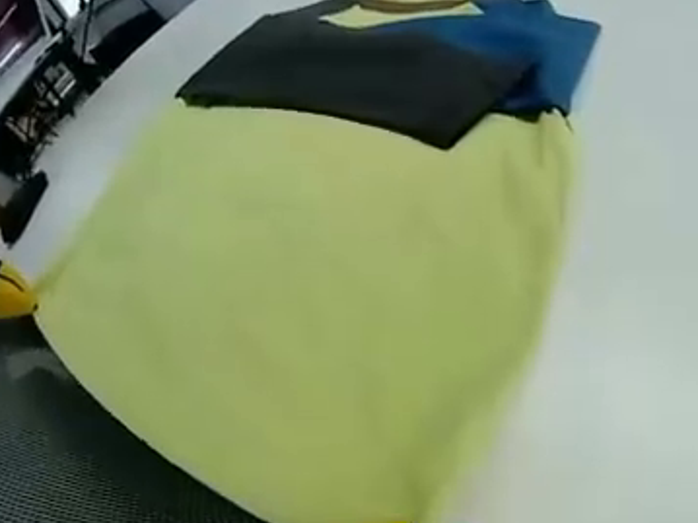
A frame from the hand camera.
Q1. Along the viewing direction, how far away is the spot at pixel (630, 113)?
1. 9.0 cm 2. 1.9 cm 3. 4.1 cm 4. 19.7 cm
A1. 4.

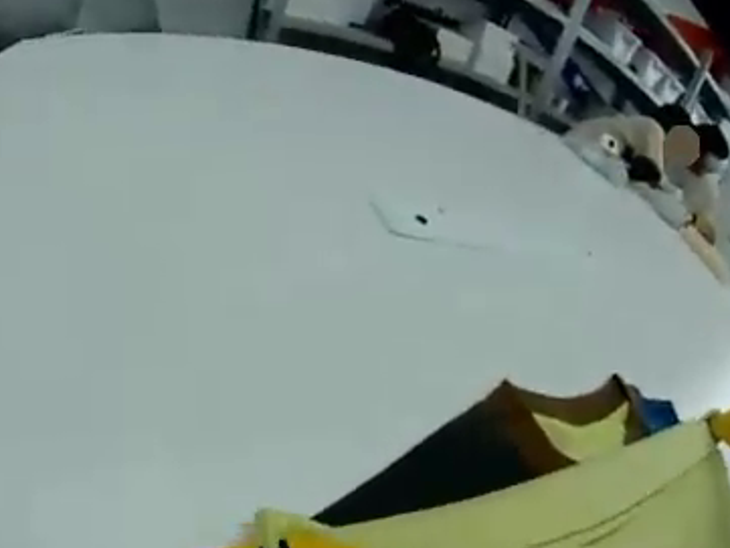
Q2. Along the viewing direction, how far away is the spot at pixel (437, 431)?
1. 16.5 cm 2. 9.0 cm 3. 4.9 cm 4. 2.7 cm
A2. 1.

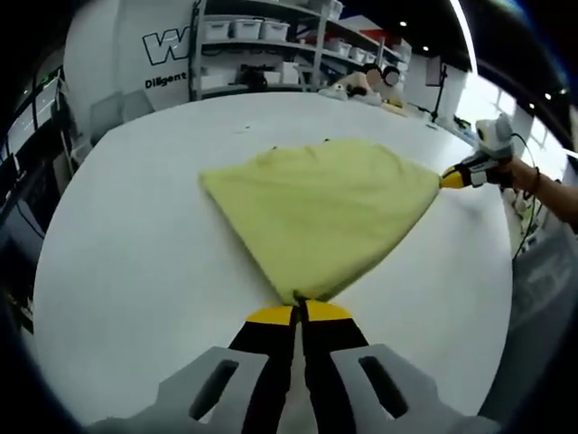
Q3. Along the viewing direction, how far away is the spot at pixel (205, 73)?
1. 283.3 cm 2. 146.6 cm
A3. 2.

